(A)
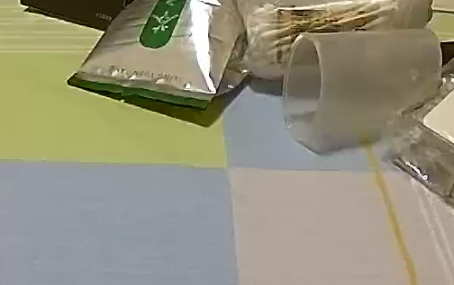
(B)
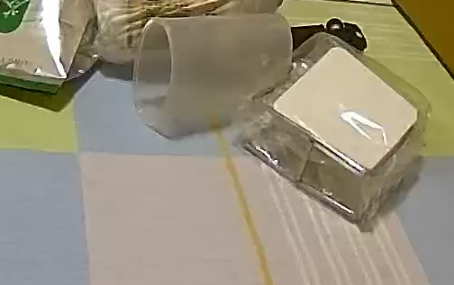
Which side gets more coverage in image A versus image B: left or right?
Left
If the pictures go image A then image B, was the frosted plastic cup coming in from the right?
Yes
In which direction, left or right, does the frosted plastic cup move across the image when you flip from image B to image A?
Right
